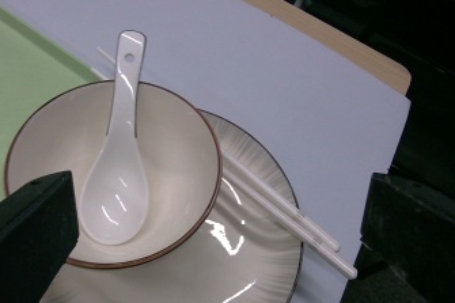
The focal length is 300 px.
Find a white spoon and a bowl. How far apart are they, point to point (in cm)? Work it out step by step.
White spoon: at (113, 209), depth ~ 19.0 cm
Bowl: at (59, 139), depth ~ 18.3 cm
Offset across the image ~ 5.5 cm
Depth offset = 19.0 - 18.3 = 0.7 cm
Straight-line distance = sqrt(offset across the image**2 + depth offset**2) = sqrt(5.5**2 + 0.7**2) = 5.5 cm
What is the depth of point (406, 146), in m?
0.61
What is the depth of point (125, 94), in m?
0.18
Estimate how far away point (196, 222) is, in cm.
14.7
